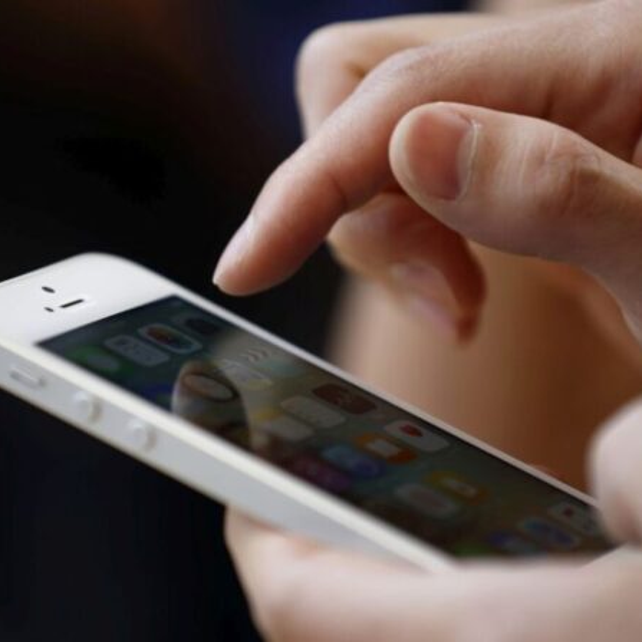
distance between the phone screen at column 329, row 434 and the smartphone at column 259, row 421:
0.4 in
